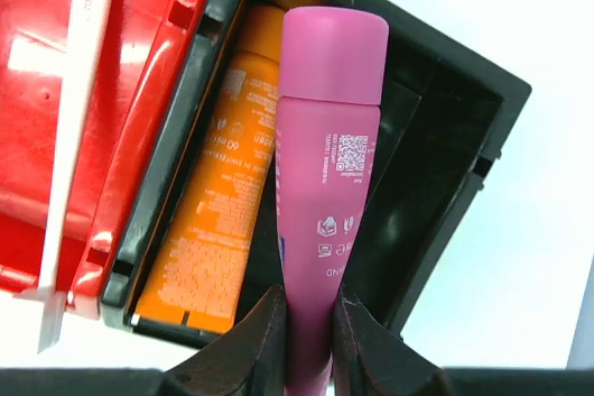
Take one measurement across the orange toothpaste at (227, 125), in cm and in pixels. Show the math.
Real span ≈ 14.4 cm
Opposite edges: (183, 323), (255, 6)
Apparent span = √((255 - 183)² + (323 - 6)²) = 325 px
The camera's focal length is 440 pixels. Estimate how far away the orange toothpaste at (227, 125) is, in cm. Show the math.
Depth = focal length × real span / apparent span = 440 × 14.4 / 325 = 19.5 cm
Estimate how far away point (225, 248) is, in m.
0.204
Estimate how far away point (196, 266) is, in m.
0.203
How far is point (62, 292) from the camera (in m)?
0.190
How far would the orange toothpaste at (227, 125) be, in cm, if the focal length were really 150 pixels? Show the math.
Depth = focal length × real span / apparent span = 150 × 14.4 / 325 = 6.6 cm
